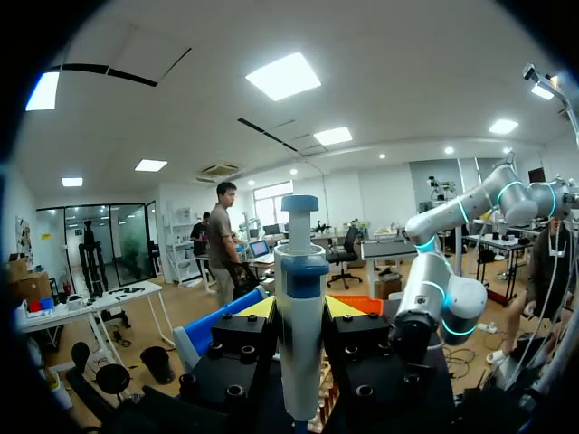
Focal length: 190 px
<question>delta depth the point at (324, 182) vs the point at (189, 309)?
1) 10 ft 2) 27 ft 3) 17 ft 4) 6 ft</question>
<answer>1</answer>
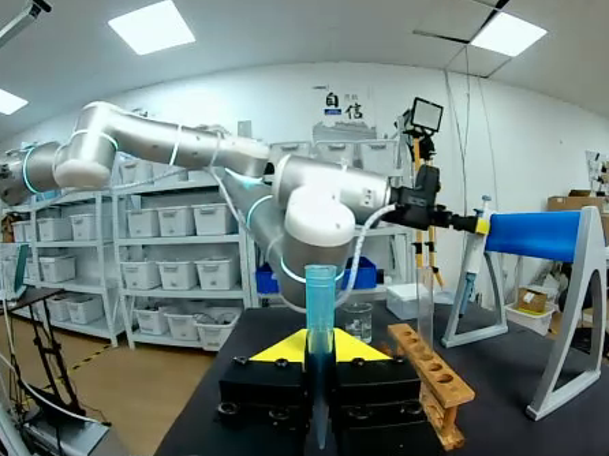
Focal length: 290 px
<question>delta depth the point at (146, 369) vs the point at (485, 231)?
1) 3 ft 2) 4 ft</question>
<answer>2</answer>
